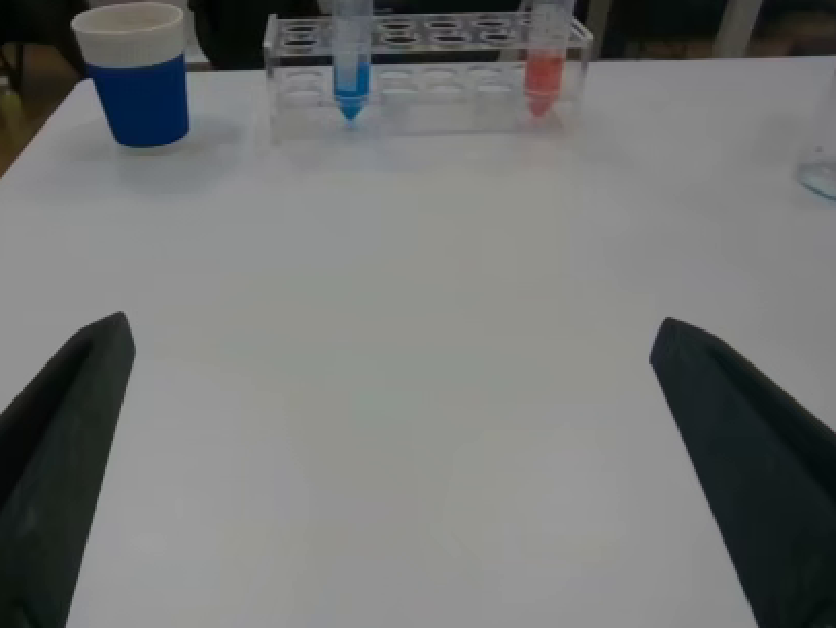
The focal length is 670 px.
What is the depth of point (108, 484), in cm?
27.9
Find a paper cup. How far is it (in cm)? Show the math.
Position in the image: (130, 33)
Opposite edges: (91, 77), (184, 73)
Size in the image = sqrt((184 - 91)^2 + (77 - 73)^2) = 93 px
Real size ≈ 6.4 cm
Depth = focal length * real size / size in the image = 670 * 6.4 / 93 = 46.1 cm
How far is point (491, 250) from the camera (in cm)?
40.2
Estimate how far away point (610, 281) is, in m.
0.376
